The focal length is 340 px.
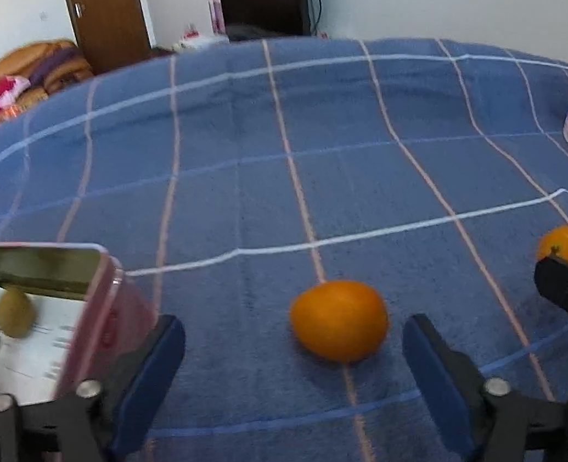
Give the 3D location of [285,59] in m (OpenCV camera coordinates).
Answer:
(0.001, -0.151, 0.270)

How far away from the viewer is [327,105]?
0.883 ft

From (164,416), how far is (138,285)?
0.257 ft

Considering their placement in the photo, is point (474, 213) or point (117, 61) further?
point (117, 61)

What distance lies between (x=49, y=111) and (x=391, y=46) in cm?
35.0

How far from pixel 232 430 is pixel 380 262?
0.361 ft

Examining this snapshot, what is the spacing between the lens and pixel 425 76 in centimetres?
26.6

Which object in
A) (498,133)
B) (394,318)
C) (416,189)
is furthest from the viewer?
(498,133)

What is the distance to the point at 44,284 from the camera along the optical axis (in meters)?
0.171

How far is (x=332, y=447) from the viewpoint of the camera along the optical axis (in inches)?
4.34

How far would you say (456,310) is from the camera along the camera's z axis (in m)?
0.146

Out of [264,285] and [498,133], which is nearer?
[264,285]

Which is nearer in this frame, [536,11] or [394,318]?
[394,318]

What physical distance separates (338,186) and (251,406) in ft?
0.481

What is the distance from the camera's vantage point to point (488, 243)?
171 mm

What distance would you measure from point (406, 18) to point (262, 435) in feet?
4.428

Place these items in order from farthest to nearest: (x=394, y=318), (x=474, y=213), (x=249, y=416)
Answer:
(x=474, y=213) > (x=394, y=318) > (x=249, y=416)

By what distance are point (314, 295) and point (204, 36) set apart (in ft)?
7.293

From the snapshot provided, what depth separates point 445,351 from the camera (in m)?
0.080

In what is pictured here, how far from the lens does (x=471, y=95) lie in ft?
0.874

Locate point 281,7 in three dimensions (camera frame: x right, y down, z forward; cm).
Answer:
(-2.0, -104.6, 132.9)

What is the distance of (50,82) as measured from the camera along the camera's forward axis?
225.7 centimetres

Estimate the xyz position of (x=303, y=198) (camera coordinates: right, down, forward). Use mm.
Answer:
(13, -21, 213)
